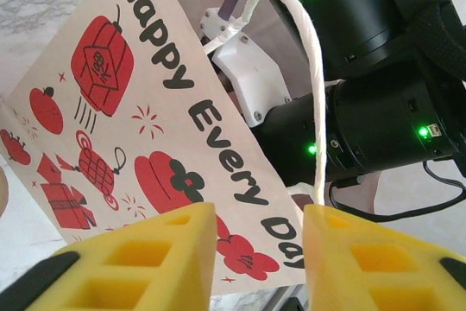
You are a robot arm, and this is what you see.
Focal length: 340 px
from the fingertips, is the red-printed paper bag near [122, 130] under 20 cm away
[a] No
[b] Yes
b
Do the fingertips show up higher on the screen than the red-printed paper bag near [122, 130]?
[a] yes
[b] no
b
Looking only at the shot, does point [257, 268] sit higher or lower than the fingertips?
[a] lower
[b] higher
a
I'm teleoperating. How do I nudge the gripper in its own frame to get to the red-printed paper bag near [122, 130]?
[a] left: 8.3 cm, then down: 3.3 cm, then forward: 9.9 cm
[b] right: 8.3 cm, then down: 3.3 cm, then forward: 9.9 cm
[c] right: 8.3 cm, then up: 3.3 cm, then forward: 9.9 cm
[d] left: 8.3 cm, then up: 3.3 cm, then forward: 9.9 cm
a
